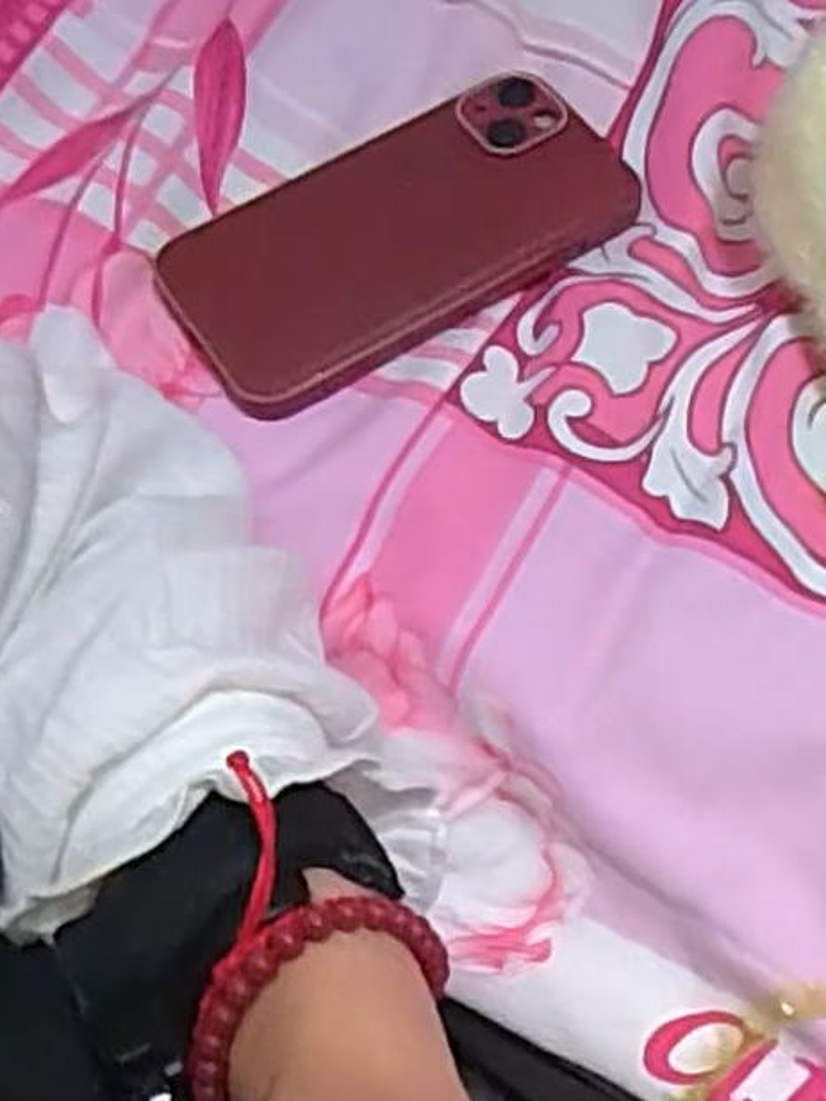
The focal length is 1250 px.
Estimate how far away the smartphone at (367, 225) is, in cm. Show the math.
Opposite edges: (195, 350), (597, 132)
Physical size parallel to the image plane ~ 14.2 cm
Size in the image = sqrt((597 - 195)**2 + (350 - 132)**2) = 457 px
Depth = focal length * physical size / size in the image = 1250 * 14.2 / 457 = 38.8 cm
